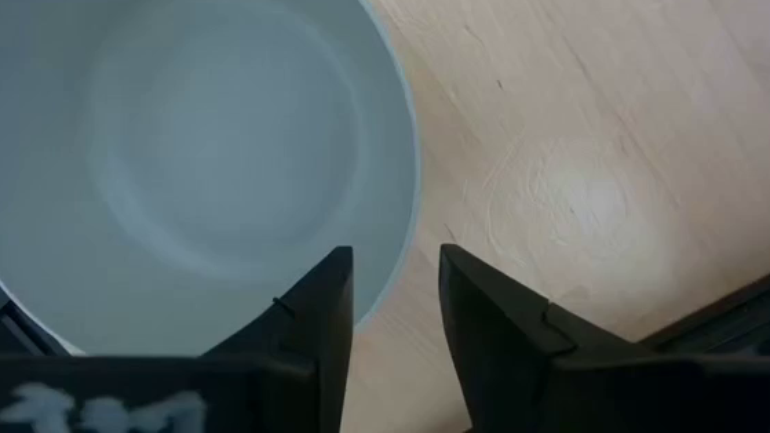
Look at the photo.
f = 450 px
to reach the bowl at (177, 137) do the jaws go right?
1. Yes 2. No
2
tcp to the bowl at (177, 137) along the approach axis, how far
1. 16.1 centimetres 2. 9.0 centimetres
2
